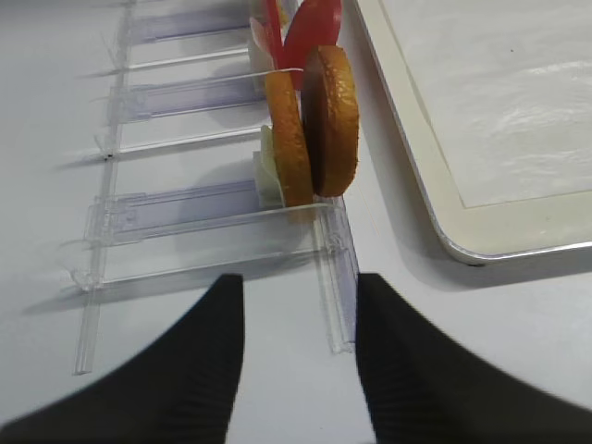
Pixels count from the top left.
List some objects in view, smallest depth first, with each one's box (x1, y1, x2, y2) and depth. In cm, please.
- brown bread bun: [302, 46, 359, 197], 24.1 cm
- brown bread bun: [265, 71, 314, 206], 25.5 cm
- beige tray: [355, 0, 592, 265], 31.1 cm
- red plastic object: [265, 0, 286, 69], 35.3 cm
- red plastic object: [281, 0, 342, 90], 36.0 cm

